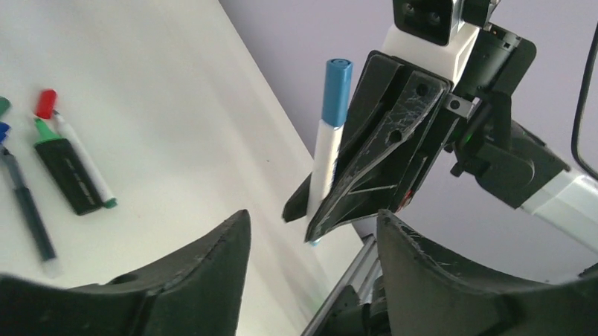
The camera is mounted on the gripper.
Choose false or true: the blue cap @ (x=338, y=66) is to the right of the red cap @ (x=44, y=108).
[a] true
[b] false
a
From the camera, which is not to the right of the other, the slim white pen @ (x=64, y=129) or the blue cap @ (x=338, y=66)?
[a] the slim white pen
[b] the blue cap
a
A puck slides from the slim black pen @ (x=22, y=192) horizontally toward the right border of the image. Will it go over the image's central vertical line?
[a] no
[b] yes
b
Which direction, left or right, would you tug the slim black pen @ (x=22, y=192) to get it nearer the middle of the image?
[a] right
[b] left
a
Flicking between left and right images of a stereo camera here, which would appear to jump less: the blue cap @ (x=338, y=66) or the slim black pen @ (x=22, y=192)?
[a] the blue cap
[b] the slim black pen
b
